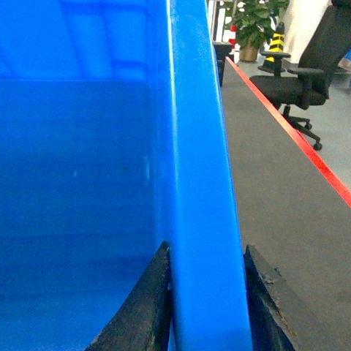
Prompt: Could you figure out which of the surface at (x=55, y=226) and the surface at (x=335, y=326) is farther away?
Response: surface at (x=335, y=326)

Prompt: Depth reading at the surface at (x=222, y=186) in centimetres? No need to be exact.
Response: 8

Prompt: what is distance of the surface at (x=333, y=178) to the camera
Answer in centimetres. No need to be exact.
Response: 63

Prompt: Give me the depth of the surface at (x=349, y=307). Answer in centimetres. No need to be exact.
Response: 37

